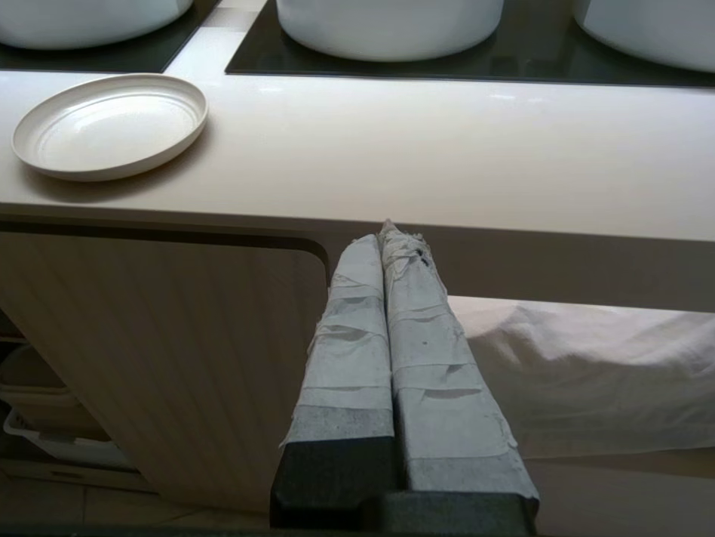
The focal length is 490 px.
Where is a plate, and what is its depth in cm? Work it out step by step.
Location: (116, 125)
Opposite edges: (14, 150), (207, 107)
Span in pixels = sqrt((207 - 14)^2 + (150 - 107)^2) = 198 px
Physical span ≈ 19.4 cm
Distance from the camera = focal length * physical span / span in pixels = 490 * 19.4 / 198 = 48.0 cm
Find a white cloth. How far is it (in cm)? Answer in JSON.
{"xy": [619, 380], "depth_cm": 68.3}
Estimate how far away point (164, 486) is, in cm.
101.2
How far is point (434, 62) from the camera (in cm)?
62.3
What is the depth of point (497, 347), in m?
0.68
